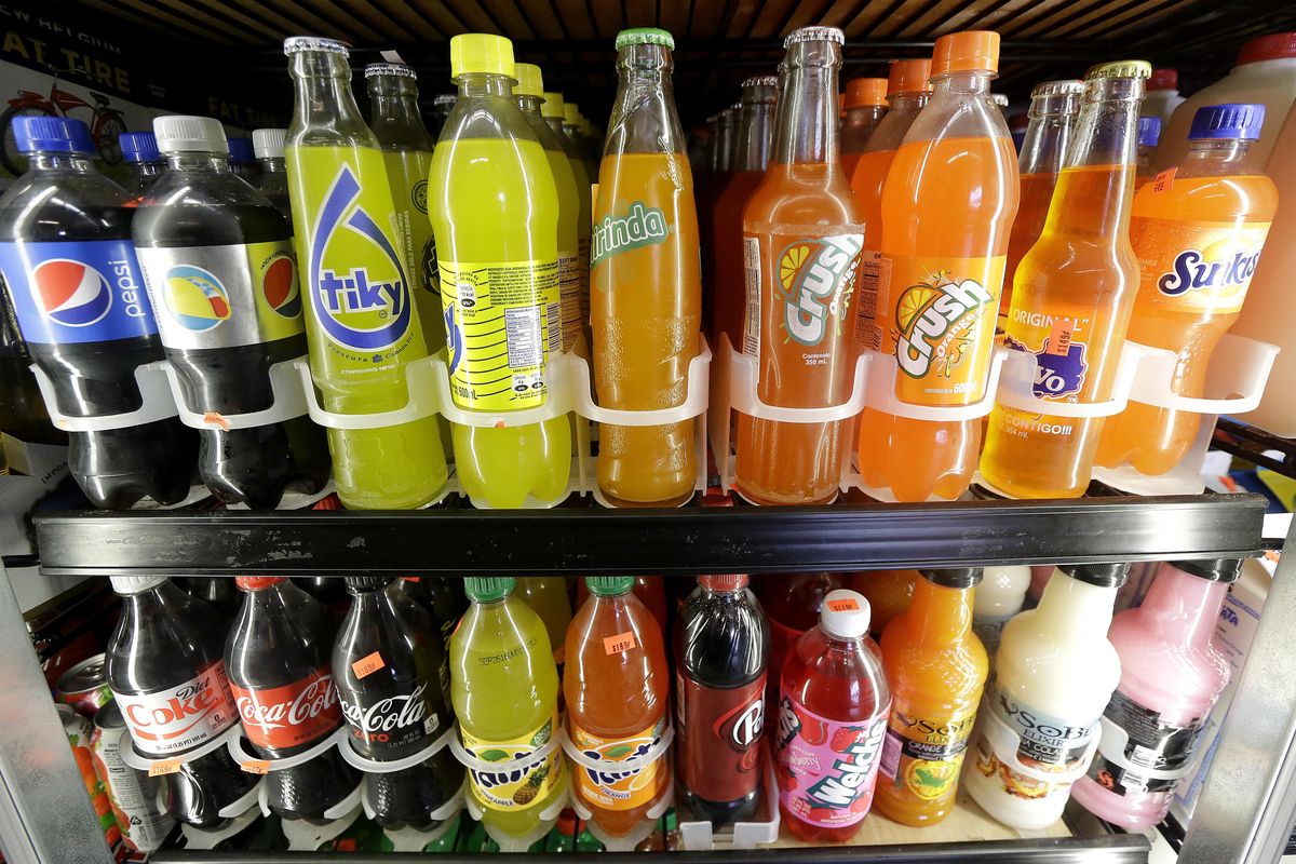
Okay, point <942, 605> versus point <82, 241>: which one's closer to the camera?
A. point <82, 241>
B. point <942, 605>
A
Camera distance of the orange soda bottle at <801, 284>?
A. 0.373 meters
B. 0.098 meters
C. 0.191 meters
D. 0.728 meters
A
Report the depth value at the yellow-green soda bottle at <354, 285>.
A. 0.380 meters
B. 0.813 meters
A
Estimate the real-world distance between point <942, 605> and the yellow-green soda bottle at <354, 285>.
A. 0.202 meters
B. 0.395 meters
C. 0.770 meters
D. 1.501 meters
B
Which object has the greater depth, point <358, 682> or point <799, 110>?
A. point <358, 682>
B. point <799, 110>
A
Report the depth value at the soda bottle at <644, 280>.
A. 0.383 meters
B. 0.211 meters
A
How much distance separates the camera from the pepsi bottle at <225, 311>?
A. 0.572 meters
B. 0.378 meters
B
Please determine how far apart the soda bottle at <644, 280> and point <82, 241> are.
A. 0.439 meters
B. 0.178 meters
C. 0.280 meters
C
